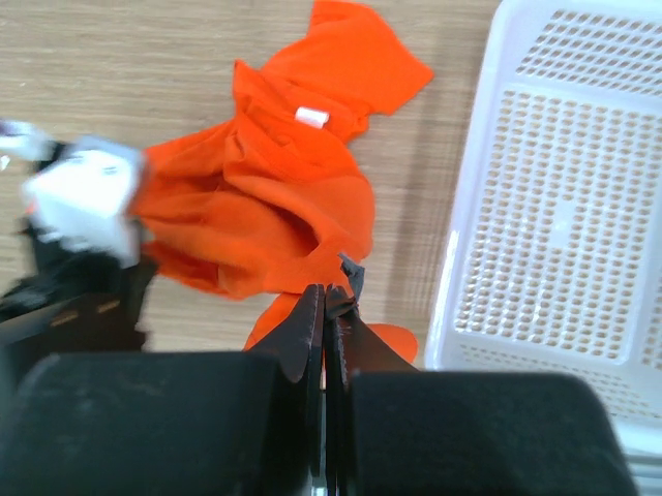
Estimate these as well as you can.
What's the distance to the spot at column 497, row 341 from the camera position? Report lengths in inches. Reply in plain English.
Measured from the camera, the spot at column 497, row 341 is 16.5 inches away.

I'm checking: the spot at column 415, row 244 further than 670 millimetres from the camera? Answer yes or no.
no

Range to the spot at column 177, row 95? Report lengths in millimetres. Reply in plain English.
The camera is separated from the spot at column 177, row 95 by 441 millimetres.

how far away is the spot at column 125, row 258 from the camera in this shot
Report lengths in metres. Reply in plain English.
The camera is separated from the spot at column 125, row 258 by 0.260 metres.

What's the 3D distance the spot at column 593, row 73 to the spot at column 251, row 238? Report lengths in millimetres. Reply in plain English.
As the crow flies, the spot at column 593, row 73 to the spot at column 251, row 238 is 361 millimetres.

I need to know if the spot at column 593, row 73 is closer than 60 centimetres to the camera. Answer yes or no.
yes

